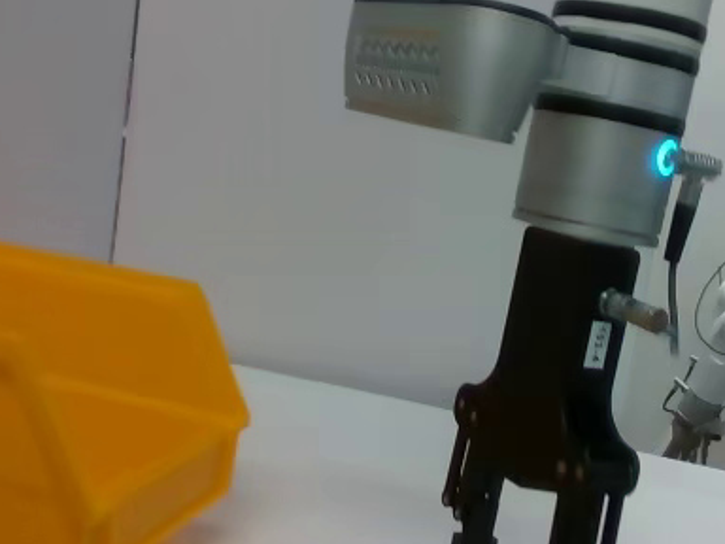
<question>the depth at the spot at pixel 395,189? Answer in centimetres. Leave out the unit.</question>
<answer>82.7</answer>
<question>Tell me how far it is between the spot at pixel 667,514 and the spot at pixel 395,189. Answer in centimetres. Leave out the unit.</question>
<answer>29.7</answer>
<question>Depth estimate for the spot at pixel 667,514, please. Answer in centimetres. Leave out the unit.</question>
<answer>67.9</answer>
<question>How far into the scene is the spot at pixel 48,293, counting from the camera? Answer in centimetres. Leave out the unit.</question>
<answer>57.1</answer>
<question>Please compute the straight-line distance between the spot at pixel 522,533 and the spot at pixel 133,210. Answer in centimetres. Leave out the unit.</question>
<answer>41.0</answer>
<question>Can you tell how much farther the camera is from the spot at pixel 522,533 than from the spot at pixel 19,374? Answer in centimetres. Leave out the unit.</question>
<answer>19.3</answer>
<question>Depth reading at the spot at pixel 133,210? Answer in centimetres. Leave out the unit.</question>
<answer>87.8</answer>
